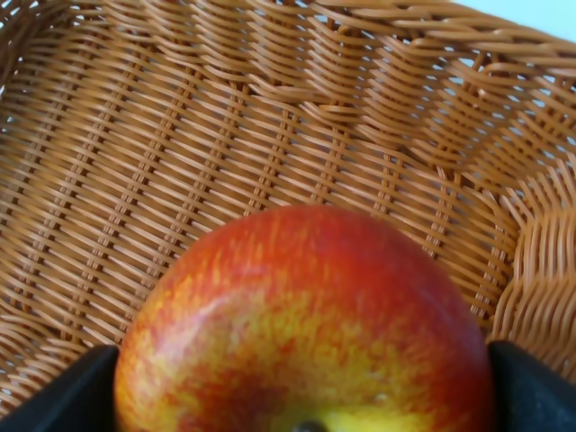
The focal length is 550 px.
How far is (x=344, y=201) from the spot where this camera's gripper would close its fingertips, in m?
0.124

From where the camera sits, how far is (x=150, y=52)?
24.9cm

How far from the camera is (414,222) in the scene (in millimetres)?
232

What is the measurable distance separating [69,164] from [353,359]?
0.199 m

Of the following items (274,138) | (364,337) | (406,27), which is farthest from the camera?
(274,138)

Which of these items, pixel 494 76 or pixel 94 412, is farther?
pixel 494 76

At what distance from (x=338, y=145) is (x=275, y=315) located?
16.3 cm

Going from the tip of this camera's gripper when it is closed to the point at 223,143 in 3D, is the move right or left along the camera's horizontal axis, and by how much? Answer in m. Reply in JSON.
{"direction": "left", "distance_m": 0.032}

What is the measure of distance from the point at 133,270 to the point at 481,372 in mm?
174

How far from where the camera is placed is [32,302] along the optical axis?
0.782 feet

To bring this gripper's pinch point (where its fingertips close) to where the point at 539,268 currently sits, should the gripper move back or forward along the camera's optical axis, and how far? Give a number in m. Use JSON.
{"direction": "forward", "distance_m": 0.085}

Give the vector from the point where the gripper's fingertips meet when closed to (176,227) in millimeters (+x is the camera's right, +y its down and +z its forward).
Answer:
(-52, -26, 119)

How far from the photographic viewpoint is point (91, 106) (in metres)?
0.249

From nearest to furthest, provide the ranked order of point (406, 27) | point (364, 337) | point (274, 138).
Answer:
1. point (364, 337)
2. point (406, 27)
3. point (274, 138)

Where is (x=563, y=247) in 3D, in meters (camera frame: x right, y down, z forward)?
(0.097, 0.011, 0.197)

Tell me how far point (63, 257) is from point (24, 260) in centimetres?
1.7

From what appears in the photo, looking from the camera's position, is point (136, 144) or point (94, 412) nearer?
point (94, 412)

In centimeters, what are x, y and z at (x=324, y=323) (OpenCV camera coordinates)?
(0.5, 1.7, 8.6)

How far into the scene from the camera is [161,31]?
0.241 metres

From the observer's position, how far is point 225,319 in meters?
0.087

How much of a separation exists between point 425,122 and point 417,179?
0.079 ft

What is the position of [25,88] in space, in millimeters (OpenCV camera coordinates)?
(-121, -59, 253)

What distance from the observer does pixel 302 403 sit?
0.299ft

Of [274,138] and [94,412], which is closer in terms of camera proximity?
[94,412]

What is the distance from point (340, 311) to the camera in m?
0.086

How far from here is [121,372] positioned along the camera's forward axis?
9.8cm
